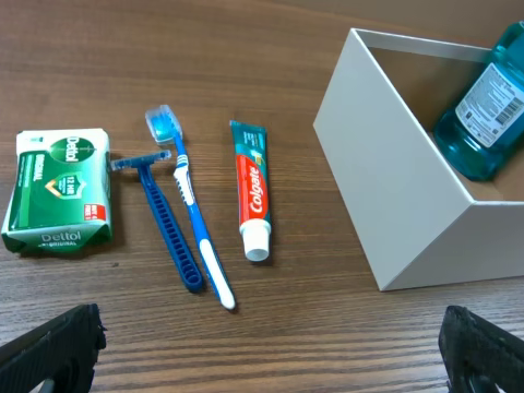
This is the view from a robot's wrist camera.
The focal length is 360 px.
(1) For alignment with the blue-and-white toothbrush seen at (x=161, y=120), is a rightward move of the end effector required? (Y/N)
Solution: N
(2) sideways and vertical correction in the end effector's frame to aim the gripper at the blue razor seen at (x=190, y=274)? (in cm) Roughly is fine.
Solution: Go 5 cm to the left and 7 cm down.
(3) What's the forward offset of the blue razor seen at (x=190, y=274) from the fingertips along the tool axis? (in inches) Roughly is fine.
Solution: It's 4 in.
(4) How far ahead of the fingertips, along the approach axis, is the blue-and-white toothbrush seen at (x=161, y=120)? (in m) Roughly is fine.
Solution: That'd be 0.23 m.
